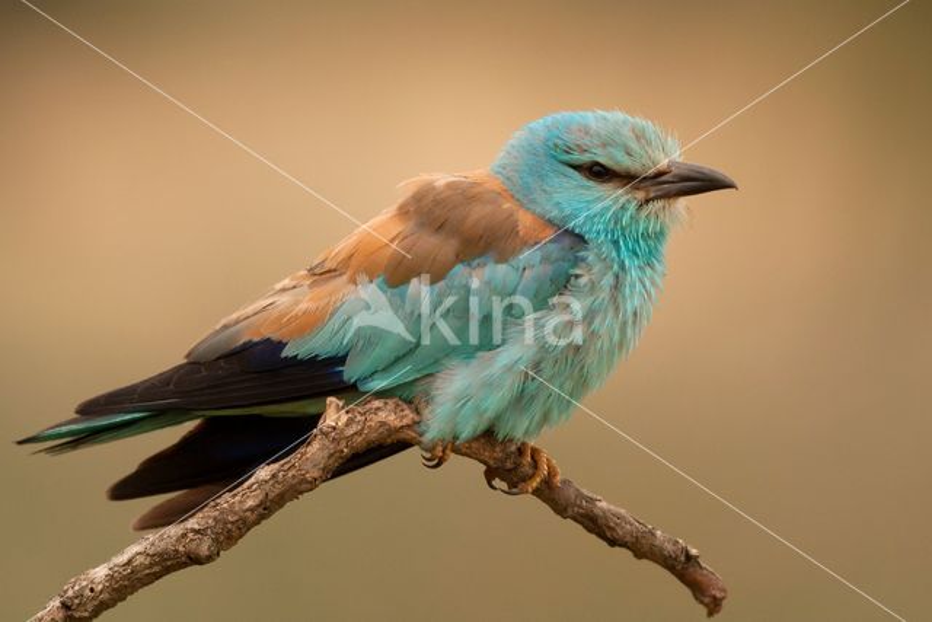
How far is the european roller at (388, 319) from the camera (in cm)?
560.7
